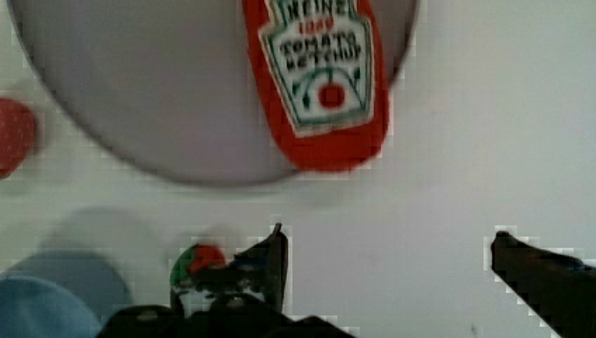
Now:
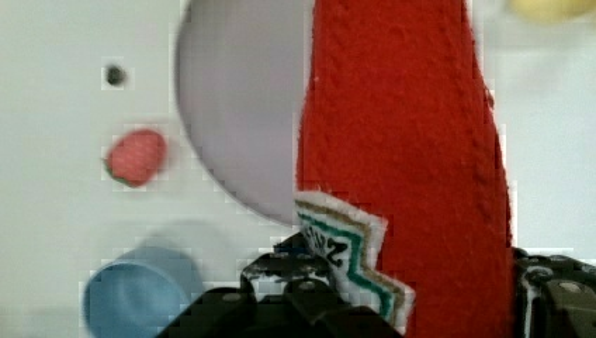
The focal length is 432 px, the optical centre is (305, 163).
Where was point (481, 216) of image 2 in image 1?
moved
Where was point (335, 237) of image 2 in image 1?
moved
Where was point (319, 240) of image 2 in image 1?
moved
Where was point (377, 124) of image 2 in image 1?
out of view
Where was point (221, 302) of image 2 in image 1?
on the gripper
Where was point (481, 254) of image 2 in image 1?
moved
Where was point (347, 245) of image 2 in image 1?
moved
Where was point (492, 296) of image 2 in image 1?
moved
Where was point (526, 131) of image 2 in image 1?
out of view
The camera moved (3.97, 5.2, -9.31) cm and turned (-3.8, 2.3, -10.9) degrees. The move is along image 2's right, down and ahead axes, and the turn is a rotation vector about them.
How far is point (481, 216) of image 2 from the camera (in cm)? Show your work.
Match in image 1: it moved, so can't triangulate
Depth by eye: about 12.9 cm
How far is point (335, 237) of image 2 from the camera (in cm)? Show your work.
Match in image 1: it moved, so can't triangulate
Depth by eye: about 12.9 cm
